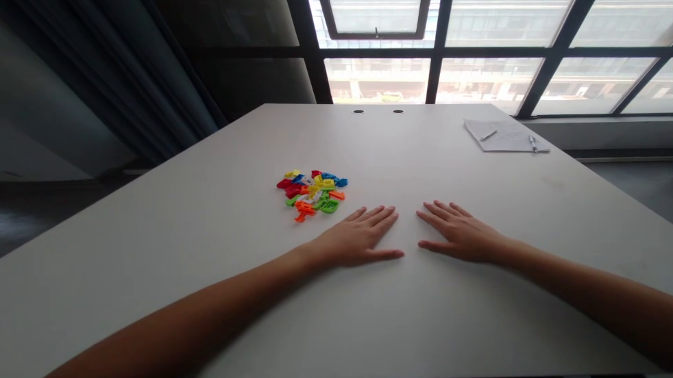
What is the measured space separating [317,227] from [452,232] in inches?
10.28

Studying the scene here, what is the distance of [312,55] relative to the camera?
4.548 ft

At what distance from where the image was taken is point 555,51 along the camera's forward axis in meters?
0.974

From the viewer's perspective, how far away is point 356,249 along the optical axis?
1.193 ft

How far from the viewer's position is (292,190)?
553 mm

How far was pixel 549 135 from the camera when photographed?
4.035 ft

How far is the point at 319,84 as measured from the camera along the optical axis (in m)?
1.532

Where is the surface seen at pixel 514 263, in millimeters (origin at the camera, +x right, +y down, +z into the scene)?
(255, 145, 272)

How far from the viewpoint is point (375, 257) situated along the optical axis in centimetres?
36.4

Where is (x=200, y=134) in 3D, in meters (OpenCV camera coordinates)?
(-0.948, -0.543, 1.819)

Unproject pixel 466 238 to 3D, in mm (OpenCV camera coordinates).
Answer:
(209, 109, 318)

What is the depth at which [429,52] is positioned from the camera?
3.789ft

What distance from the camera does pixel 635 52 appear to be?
0.949 metres
